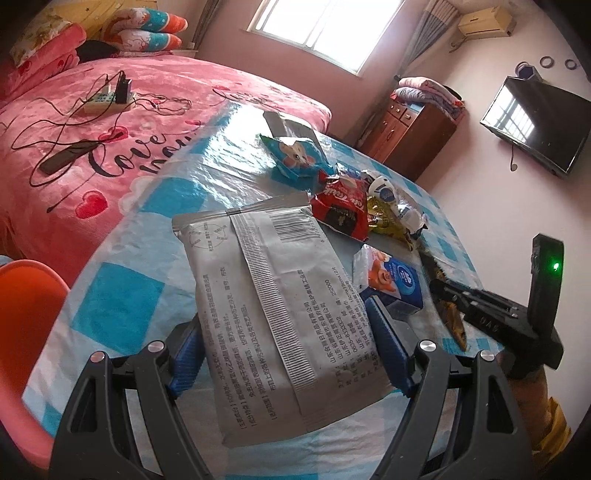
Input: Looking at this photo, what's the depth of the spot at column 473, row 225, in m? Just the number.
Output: 0.851
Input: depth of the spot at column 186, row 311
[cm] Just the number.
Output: 12.5
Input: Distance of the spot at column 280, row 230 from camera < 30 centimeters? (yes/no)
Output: Yes
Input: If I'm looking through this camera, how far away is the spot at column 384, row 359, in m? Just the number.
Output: 0.080
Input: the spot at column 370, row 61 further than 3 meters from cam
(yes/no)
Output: No
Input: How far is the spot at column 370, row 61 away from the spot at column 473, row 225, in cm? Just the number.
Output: 206.9
